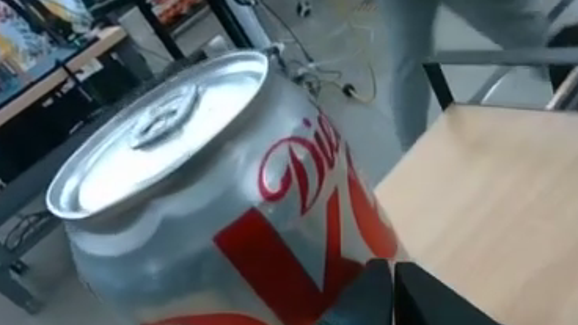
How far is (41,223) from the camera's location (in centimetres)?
275.4

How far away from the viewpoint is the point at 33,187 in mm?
2538

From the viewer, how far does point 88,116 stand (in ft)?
8.84

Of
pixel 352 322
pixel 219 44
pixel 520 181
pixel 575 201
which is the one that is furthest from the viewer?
pixel 219 44

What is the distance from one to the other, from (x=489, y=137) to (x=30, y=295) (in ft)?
9.48

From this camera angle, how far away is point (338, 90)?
108.80 inches

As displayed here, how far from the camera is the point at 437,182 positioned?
0.24m

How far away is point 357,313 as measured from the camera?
7.7 cm

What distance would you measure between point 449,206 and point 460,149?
0.04 metres

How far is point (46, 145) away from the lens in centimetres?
264.7

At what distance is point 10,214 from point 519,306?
2754mm

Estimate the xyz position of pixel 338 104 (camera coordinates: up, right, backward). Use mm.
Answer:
(297, 262, -2638)

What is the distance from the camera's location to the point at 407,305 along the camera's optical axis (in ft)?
0.27

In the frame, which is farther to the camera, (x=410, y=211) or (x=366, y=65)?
(x=366, y=65)

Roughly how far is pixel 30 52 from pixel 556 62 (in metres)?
2.92

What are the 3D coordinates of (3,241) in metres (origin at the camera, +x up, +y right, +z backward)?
(-0.422, -1.502, -2.846)

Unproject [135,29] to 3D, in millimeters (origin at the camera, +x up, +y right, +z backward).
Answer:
(812, -923, -3280)

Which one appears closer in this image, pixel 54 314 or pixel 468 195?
pixel 468 195

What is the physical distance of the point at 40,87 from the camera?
239.7 centimetres

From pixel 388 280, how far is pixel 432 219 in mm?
143

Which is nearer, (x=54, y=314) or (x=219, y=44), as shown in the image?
(x=54, y=314)

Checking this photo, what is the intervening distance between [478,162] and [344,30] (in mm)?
3281

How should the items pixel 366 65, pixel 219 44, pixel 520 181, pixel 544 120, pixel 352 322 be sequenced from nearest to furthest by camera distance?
pixel 352 322 → pixel 520 181 → pixel 544 120 → pixel 366 65 → pixel 219 44
